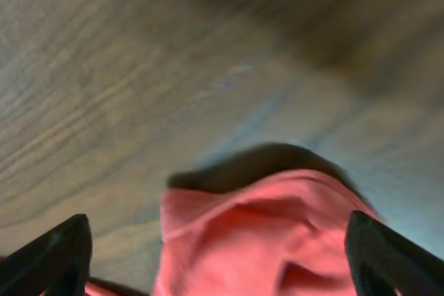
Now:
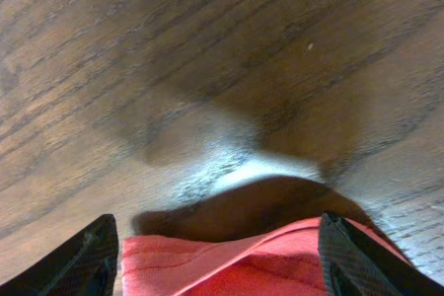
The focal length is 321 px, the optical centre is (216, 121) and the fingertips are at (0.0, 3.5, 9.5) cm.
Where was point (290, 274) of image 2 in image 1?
[281, 213]
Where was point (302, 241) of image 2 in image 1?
[289, 188]
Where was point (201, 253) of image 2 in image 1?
[216, 199]
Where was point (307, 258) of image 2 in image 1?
[292, 200]
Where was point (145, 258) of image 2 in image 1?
[176, 203]
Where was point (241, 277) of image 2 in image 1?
[242, 215]
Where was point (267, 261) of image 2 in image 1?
[262, 204]
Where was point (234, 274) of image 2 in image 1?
[237, 213]
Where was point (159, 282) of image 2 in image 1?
[186, 219]
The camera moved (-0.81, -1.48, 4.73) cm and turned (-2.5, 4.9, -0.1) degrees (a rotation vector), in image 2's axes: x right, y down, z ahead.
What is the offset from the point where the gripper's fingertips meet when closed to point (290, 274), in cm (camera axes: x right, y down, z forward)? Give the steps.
Same point in image 1: (281, 213)
Lens distortion: small
With the camera's turn undone = (281, 213) rotated by (2.5, -4.9, 0.1) degrees = (252, 197)
Parallax in y = 197 - 274 = -77 px
Pixels from centre = 197 - 121 = 76 px
Depth = (focal length * move down - pixels from centre * move ahead) / parallax = (321 * (-1.48) - 76 * 4.73) / (-77) = (-475.08 - 359.48) / (-77) = -834.56 / (-77) = 10.8 cm
Right of the camera = (x - centre x) * depth / focal length = (290 - 216) * 10.8 / 321 = 2.5 cm
Down from the camera = (y - centre y) * depth / focal length = (274 - 121) * 10.8 / 321 = 5.1 cm
From the fingertips = (right, down, depth) - fingertips = (2.5, 5.1, 10.8) - (0.0, 3.5, 9.5) = (2.5, 1.6, 1.3) cm
Between the fingers? no
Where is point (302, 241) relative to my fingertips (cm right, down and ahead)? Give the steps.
Same point in image 1: (289, 188)
Lens distortion: small
With the camera's turn undone = (289, 188) rotated by (2.5, -4.9, 0.1) degrees = (260, 173)
Parallax in y = 173 - 241 = -68 px
Pixels from centre = 173 - 121 = 52 px
Depth = (focal length * move down - pixels from centre * move ahead) / parallax = (321 * (-1.48) - 52 * 4.73) / (-68) = (-475.08 - 245.96) / (-68) = -721.04 / (-68) = 10.6 cm
Right of the camera = (x - centre x) * depth / focal length = (302 - 216) * 10.6 / 321 = 2.8 cm
Down from the camera = (y - centre y) * depth / focal length = (241 - 121) * 10.6 / 321 = 4.0 cm
From the fingertips = (right, down, depth) - fingertips = (2.8, 4.0, 10.6) - (0.0, 3.5, 9.5) = (2.8, 0.5, 1.1) cm
Between the fingers? maybe
